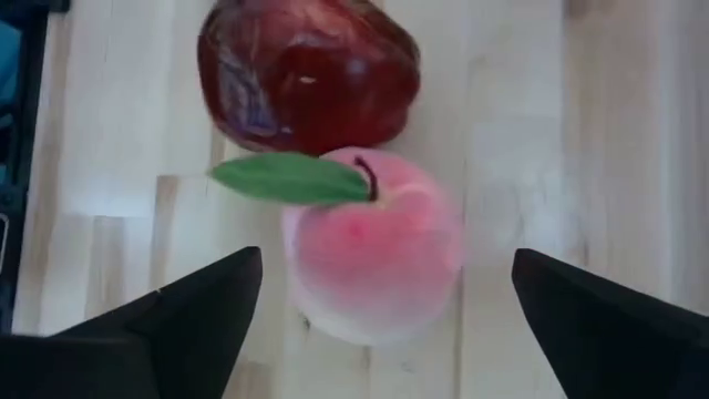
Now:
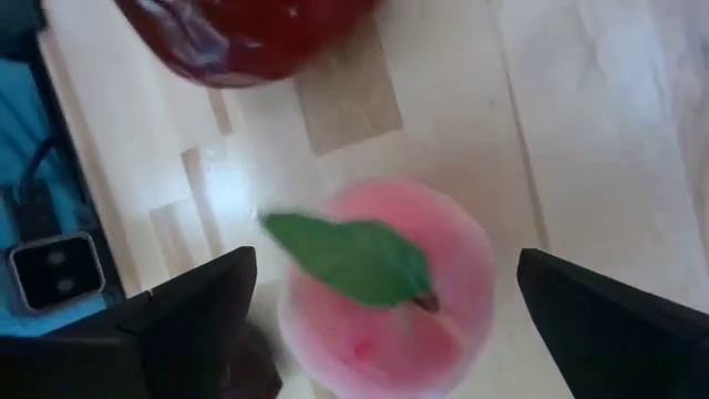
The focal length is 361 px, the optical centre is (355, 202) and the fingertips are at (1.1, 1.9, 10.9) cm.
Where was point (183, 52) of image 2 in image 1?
[231, 109]
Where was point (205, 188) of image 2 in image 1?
[171, 219]
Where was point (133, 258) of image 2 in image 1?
[48, 258]
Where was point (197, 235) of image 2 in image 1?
[141, 259]
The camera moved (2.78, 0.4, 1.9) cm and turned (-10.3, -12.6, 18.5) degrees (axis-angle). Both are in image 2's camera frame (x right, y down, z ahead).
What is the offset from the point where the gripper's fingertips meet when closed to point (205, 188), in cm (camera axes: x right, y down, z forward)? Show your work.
Same point in image 1: (171, 219)
Lens distortion: small
Corrected for the turn = (171, 219) rotated by (10.3, 12.6, -18.5) degrees = (265, 197)
Shift in x = 265 - 205 = 60 px
Pixels from centre = 265 - 355 = -90 px
Depth = (focal length * move right - pixels from centre * move ahead) / shift = (361 * 2.78 - (-90) * 1.9) / 60 = (1003.58 - (-171)) / 60 = 1174.58 / 60 = 19.6 cm
Right of the camera = (x - centre x) * depth / focal length = (205 - 355) * 19.6 / 361 = -8.1 cm
Down from the camera = (y - centre y) * depth / focal length = (188 - 202) * 19.6 / 361 = -0.8 cm
Offset = (right, down, depth) - fingertips = (-8.1, -0.8, 19.6) - (1.1, 1.9, 10.9) = (-9.2, -2.7, 8.7) cm
Between the fingers? no
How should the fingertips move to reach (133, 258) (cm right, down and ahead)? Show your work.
Same point in image 1: (48, 258)
Lens distortion: small
Corrected for the turn = (48, 258) rotated by (10.3, 12.6, -18.5) degrees = (188, 258)
Shift in x = 188 - 133 = 55 px
Pixels from centre = 188 - 355 = -167 px
Depth = (focal length * move right - pixels from centre * move ahead) / shift = (361 * 2.78 - (-167) * 1.9) / 55 = (1003.58 - (-317.3)) / 55 = 1320.88 / 55 = 24.0 cm
Right of the camera: about -14.9 cm
Down from the camera: about 3.8 cm
Offset = (right, down, depth) - fingertips = (-14.9, 3.8, 24.0) - (1.1, 1.9, 10.9) = (-16.0, 1.9, 13.1) cm
Between the fingers? no
